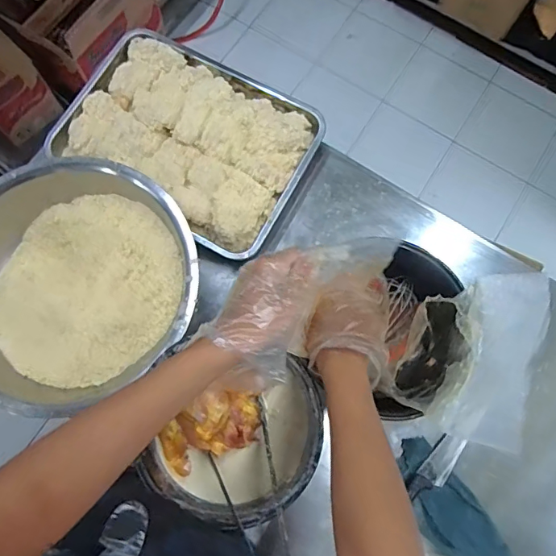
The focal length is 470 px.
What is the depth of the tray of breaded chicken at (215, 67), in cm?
74.3
